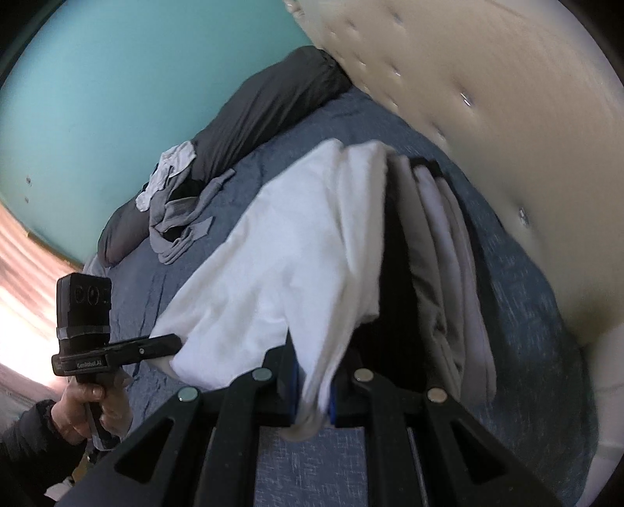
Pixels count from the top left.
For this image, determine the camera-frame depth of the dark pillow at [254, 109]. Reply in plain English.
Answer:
0.685 m or so.
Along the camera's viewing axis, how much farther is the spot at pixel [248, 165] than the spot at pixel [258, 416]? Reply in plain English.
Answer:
By about 0.695 m.
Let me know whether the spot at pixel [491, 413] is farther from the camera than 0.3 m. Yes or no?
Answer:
no
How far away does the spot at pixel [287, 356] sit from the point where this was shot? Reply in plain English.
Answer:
It's 0.093 m away.
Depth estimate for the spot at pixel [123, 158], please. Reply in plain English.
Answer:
Estimated at 0.901 m.
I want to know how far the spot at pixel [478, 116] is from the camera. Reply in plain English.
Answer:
Approximately 0.158 m.
